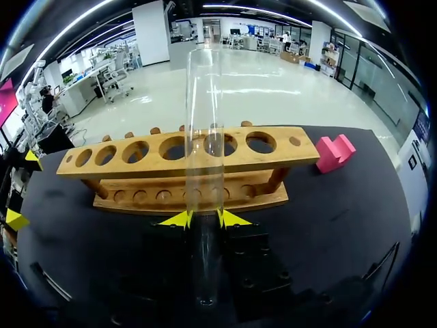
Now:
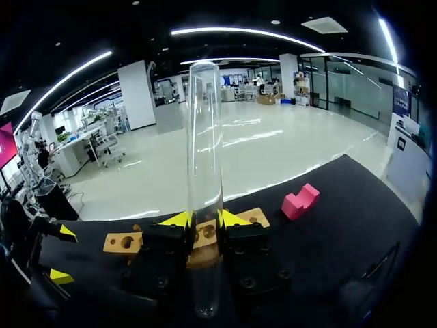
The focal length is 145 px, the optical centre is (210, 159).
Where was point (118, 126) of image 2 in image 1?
[129, 62]
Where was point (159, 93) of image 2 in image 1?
[176, 32]
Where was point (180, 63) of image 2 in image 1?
[202, 6]
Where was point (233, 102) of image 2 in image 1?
[254, 52]
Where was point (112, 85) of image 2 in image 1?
[125, 25]
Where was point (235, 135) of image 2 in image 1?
[251, 82]
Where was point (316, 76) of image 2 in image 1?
[346, 55]
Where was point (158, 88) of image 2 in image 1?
[175, 27]
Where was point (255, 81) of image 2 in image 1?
[281, 37]
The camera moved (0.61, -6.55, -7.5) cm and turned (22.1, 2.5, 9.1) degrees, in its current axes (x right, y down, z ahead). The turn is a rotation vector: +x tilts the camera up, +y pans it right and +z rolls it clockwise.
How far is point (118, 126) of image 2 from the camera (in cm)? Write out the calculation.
In image 1: (129, 62)
Lens distortion: too large to triangulate
Depth ≈ 441.1 cm
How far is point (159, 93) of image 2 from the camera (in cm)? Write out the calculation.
In image 1: (176, 32)
Lens distortion: too large to triangulate
Depth ≈ 508.4 cm
